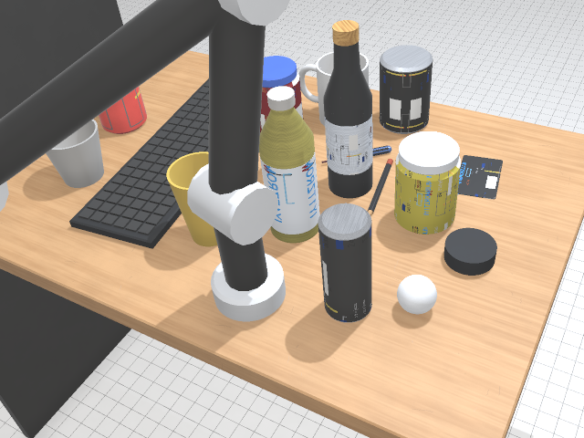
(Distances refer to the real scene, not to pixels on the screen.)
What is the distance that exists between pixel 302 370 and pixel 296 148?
0.24 meters

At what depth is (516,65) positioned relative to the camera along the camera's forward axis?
2363 millimetres

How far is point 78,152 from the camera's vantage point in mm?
885

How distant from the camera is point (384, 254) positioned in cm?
78.3

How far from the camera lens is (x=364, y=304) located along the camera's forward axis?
694 millimetres

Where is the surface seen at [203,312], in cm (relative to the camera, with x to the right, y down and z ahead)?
(-10.2, 10.7, 73.9)

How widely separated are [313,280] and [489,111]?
159.3cm

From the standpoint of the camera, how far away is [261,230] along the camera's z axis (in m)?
0.65

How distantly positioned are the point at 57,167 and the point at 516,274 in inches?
24.59

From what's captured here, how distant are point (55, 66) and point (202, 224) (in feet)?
1.87

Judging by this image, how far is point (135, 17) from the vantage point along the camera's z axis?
0.55m

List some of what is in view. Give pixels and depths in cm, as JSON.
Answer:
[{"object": "pen", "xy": [380, 186], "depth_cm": 86.5}, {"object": "ball", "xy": [416, 294], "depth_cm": 68.3}]

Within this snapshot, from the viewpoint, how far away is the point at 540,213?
0.81 meters

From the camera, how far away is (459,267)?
744 millimetres

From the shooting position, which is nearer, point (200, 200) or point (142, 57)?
point (142, 57)

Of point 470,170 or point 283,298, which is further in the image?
point 470,170

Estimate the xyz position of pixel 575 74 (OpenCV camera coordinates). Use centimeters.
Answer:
(100.0, -51.0, 228.4)

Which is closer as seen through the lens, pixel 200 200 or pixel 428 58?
pixel 200 200
